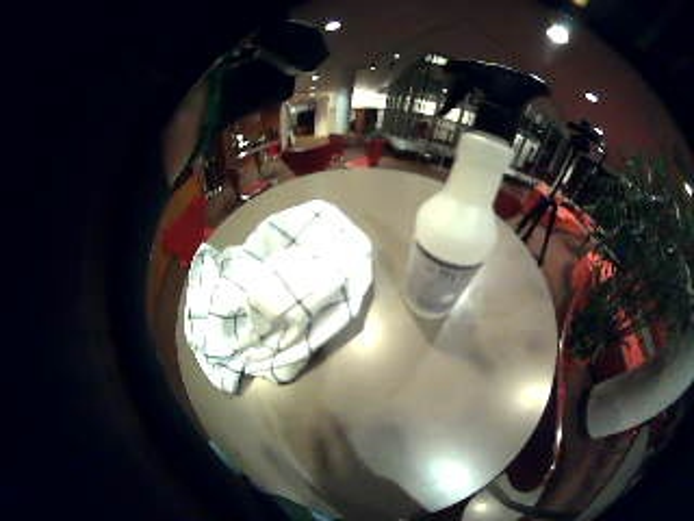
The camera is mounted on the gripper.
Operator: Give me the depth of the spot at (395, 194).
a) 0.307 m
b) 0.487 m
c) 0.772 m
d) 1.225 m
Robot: b
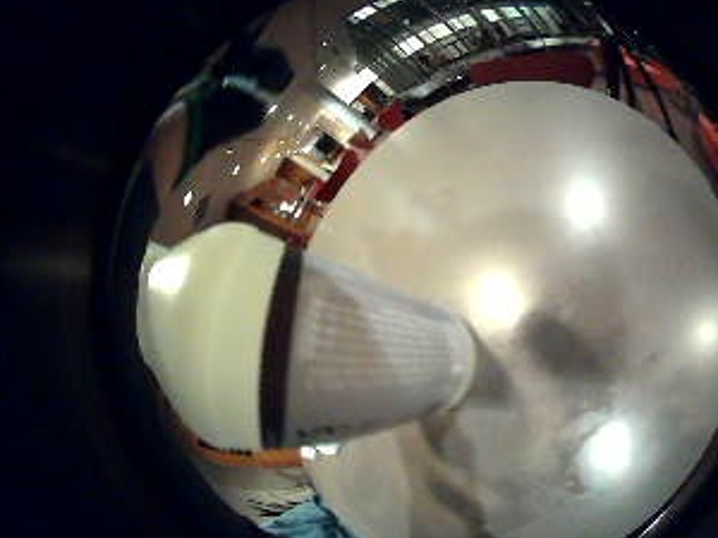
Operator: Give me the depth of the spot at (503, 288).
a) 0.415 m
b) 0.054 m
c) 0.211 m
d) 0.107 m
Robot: d
